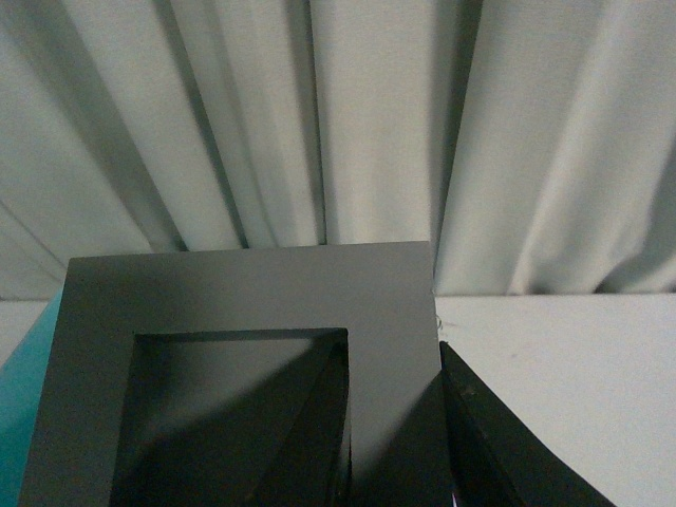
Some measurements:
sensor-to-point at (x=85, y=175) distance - 15 inches.
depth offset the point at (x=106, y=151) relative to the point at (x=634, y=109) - 3 inches.
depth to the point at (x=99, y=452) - 3 inches.
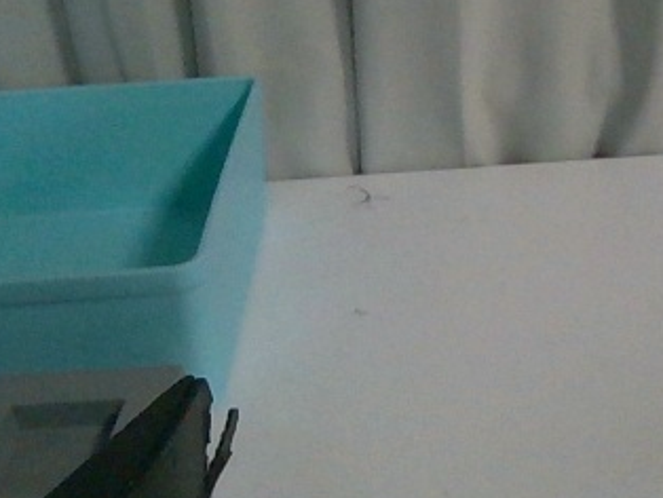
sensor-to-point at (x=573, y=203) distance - 25 inches.
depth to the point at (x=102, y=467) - 3 inches.
